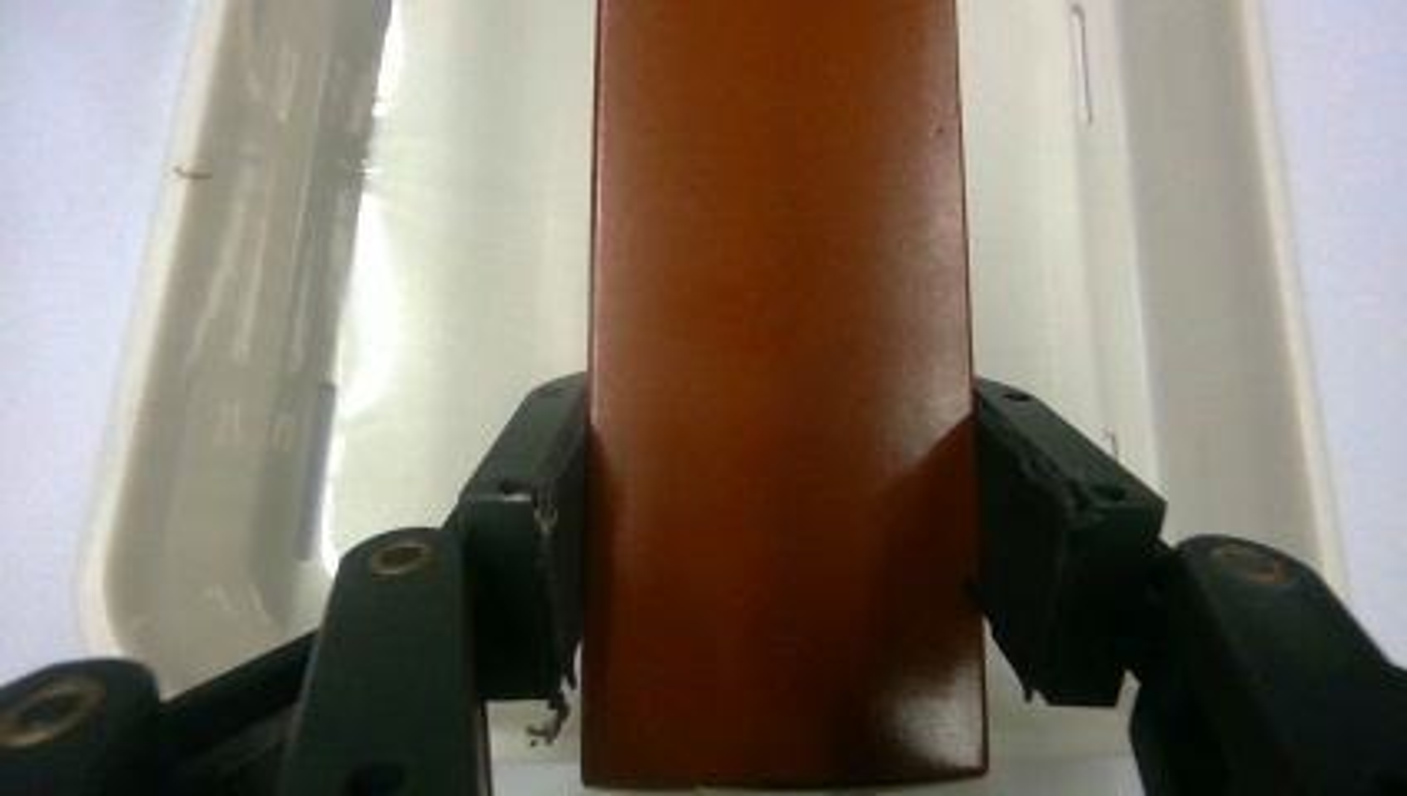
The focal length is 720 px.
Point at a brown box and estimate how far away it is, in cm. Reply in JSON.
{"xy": [784, 655], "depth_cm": 7.4}
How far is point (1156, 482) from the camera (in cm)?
16.3
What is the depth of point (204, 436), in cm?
12.3
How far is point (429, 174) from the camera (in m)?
0.156
